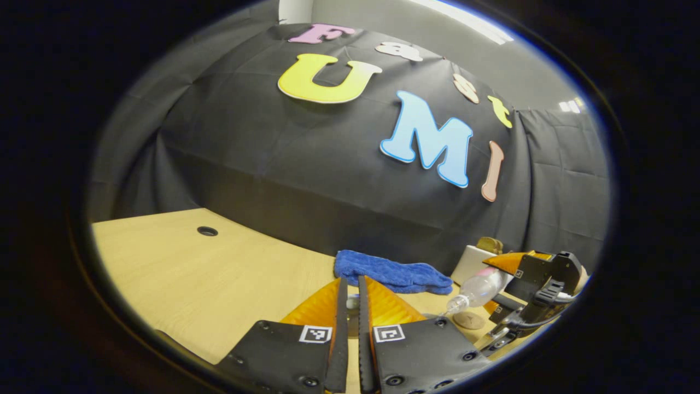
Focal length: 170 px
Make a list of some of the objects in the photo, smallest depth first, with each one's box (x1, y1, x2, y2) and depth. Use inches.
1. blue towel: [334, 250, 452, 294], 17.2 in
2. yellow letter U: [278, 54, 382, 103], 17.8 in
3. white box: [451, 245, 497, 286], 19.6 in
4. blue letter M: [380, 91, 472, 188], 21.5 in
5. brown letter I: [481, 141, 504, 202], 23.5 in

